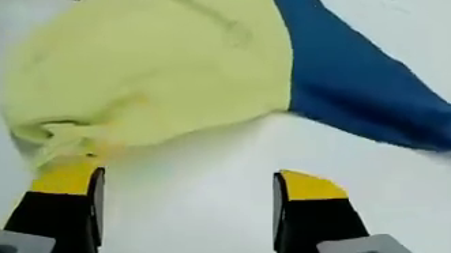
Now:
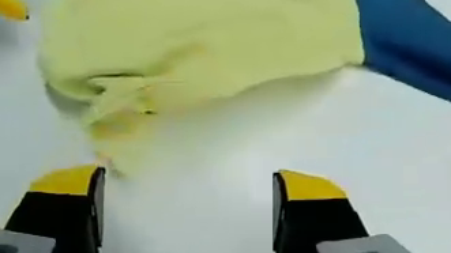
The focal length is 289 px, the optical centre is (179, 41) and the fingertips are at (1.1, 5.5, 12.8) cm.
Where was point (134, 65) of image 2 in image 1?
[80, 113]
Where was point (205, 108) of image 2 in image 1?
[142, 151]
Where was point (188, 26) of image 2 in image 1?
[133, 74]
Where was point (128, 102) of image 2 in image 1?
[73, 147]
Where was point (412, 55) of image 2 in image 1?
[342, 97]
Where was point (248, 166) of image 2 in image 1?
[191, 203]
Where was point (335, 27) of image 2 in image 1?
[266, 74]
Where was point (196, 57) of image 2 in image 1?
[137, 106]
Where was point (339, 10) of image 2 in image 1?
[274, 55]
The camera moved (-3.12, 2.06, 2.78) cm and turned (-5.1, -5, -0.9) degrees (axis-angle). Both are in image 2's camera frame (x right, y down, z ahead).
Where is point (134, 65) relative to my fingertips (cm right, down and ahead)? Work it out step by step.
Match in image 1: (80, 113)
Lens distortion: too large to triangulate
Estimated depth ≈ 22.8 cm
Right of the camera = (x − centre x) × depth ÷ focal length = (134 − 179) × 22.8 ÷ 289 = -3.6 cm
Down from the camera = (y − centre y) × depth ÷ focal length = (65 − 41) × 22.8 ÷ 289 = 1.9 cm
From the fingertips = (right, down, depth) − fingertips = (-3.6, 1.9, 22.8) − (1.1, 5.5, 12.8) = (-4.7, -3.6, 10.0) cm
Between the fingers? no
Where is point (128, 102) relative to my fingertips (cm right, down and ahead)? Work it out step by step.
Match in image 1: (73, 147)
Lens distortion: too large to triangulate
Estimated depth ≈ 20.1 cm
Right of the camera ≈ -3.6 cm
Down from the camera ≈ 4.4 cm
From the fingertips = (right, down, depth) − fingertips = (-3.6, 4.4, 20.1) − (1.1, 5.5, 12.8) = (-4.7, -1.1, 7.3) cm
Between the fingers? no
